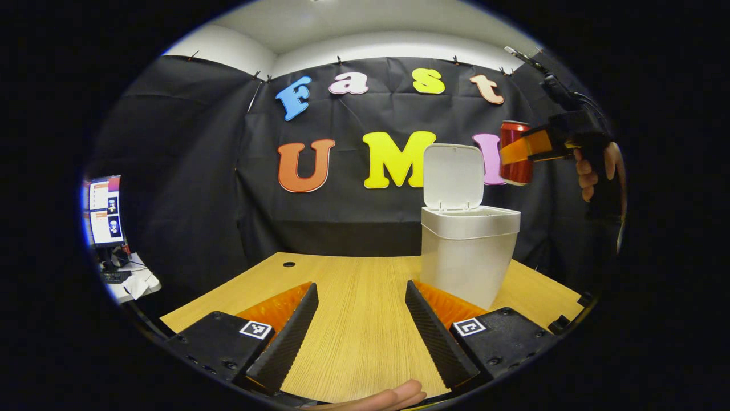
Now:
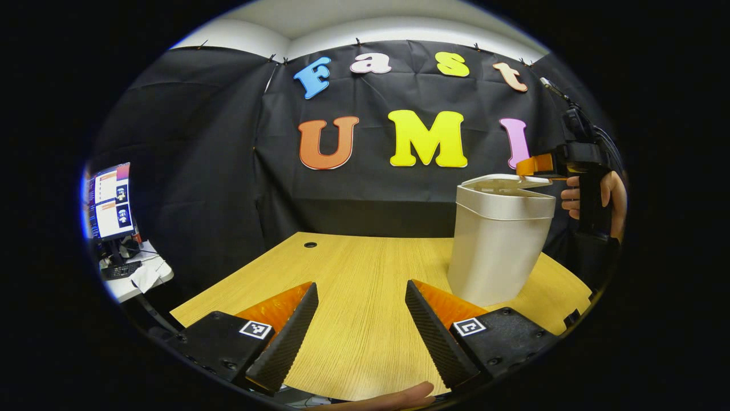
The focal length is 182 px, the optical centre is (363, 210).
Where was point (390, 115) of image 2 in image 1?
[364, 138]
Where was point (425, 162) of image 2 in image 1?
[398, 183]
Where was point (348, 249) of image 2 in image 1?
[324, 268]
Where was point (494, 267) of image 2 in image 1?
[458, 283]
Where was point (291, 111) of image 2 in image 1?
[272, 133]
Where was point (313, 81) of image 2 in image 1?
[294, 102]
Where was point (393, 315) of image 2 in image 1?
[365, 327]
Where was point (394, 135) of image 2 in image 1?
[368, 158]
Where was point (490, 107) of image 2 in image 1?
[463, 123]
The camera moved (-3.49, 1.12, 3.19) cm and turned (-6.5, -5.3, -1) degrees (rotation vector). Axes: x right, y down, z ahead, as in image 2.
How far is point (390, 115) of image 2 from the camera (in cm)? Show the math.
In image 1: (364, 138)
Lens distortion: too large to triangulate
Depth by eye ≈ 70.5 cm
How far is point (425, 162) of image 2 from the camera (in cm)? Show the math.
In image 1: (398, 183)
Lens distortion: too large to triangulate
Depth by eye ≈ 71.8 cm
